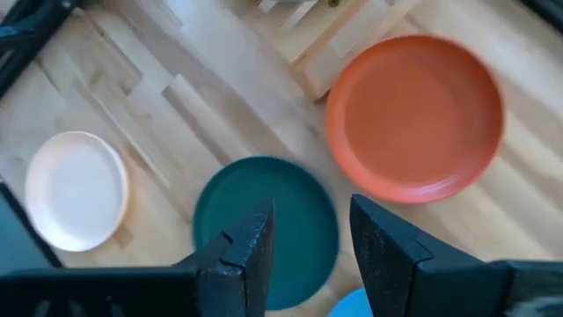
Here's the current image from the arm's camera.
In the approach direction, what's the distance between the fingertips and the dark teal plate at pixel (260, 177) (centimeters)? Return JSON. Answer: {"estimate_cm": 25.6}
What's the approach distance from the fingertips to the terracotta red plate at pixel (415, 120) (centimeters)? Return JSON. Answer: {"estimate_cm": 24.9}
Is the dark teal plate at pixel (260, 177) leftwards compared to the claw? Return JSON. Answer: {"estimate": true}
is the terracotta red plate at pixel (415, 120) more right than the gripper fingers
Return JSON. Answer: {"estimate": true}
